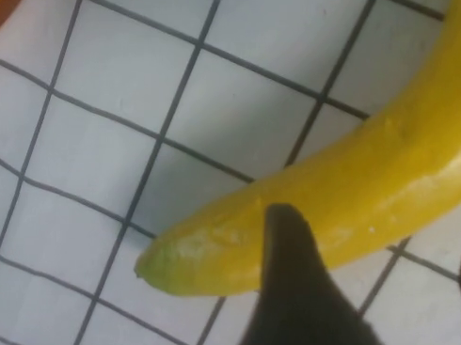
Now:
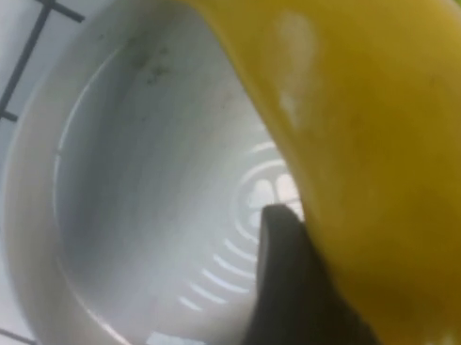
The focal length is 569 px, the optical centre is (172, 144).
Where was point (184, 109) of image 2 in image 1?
out of view
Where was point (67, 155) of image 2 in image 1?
out of view
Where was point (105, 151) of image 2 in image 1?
out of view
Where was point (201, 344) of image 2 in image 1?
out of view
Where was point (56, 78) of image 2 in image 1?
out of view
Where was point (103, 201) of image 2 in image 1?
out of view
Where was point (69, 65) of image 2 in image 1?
out of view
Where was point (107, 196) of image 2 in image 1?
out of view
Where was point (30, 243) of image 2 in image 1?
out of view
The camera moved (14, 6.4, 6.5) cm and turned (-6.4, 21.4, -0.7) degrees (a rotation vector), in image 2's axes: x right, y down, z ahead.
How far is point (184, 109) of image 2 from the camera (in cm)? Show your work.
Match in image 1: out of view, so can't triangulate
Depth by eye ≈ 19.3 cm
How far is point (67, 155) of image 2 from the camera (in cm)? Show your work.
Match in image 1: out of view, so can't triangulate
Depth by eye ≈ 19.3 cm
